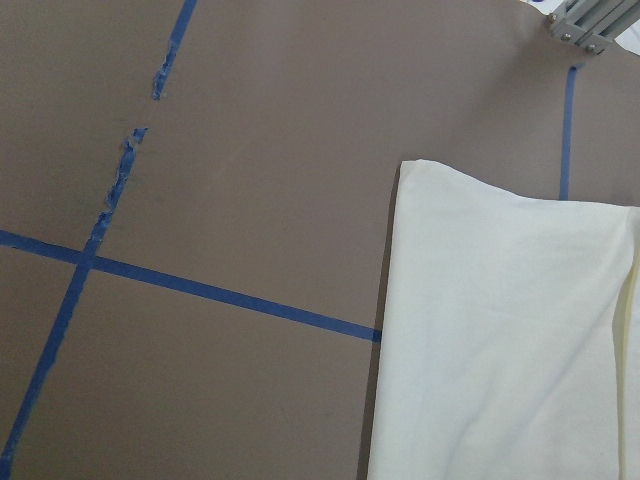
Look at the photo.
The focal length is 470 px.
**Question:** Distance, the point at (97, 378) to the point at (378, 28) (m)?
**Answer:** 0.399 meters

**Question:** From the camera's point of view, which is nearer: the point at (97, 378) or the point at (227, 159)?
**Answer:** the point at (97, 378)

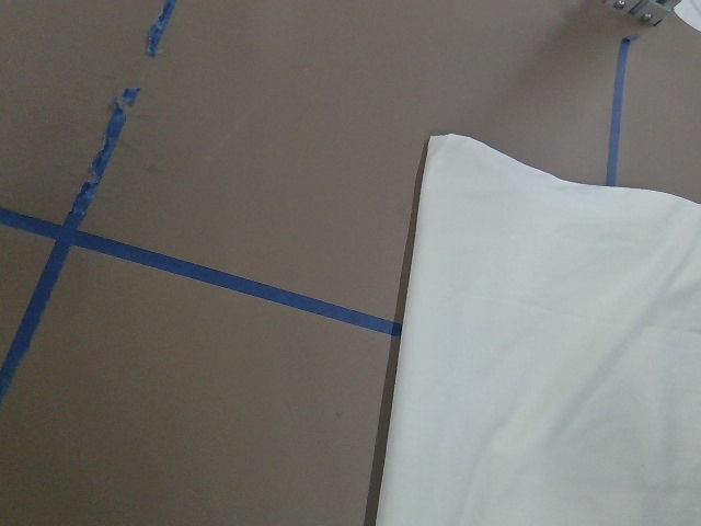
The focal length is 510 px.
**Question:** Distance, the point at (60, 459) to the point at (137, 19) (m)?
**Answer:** 0.302 meters

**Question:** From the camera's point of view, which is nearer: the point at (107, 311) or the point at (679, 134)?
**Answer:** the point at (107, 311)

